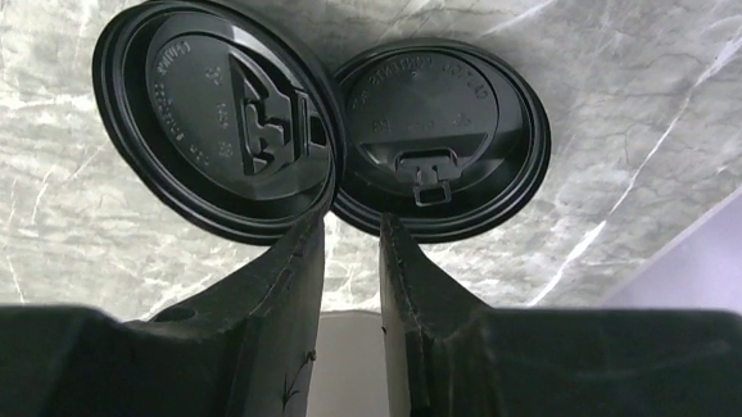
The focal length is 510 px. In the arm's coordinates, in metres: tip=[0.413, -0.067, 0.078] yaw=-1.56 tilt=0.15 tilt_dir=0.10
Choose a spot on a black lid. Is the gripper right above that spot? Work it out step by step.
Black lid: pixel (449, 131)
Where the gripper would land: (358, 113)
Offset right in the image ≈ 0.035 m
Offset up in the image ≈ -0.008 m
Image right, in the arm's axes = (cos(yaw), sin(yaw)) = (cos(-1.56), sin(-1.56)) = (0.011, -1.000)
Image up, in the arm's axes = (-sin(yaw), cos(yaw)) = (1.000, 0.011)
Move = offset right × image right + offset up × image up = 0.035 × (0.011, -1.000) + (-0.008) × (1.000, 0.011) = (-0.008, -0.035) m
Target = tip + move = (0.413, -0.067) + (-0.008, -0.035) = (0.405, -0.102) m
Length of the move = √((-0.008)² + (-0.035)²) = 0.036 m
Lined up (within 0.02 m)? 0.036 ≥ 0.02, so no
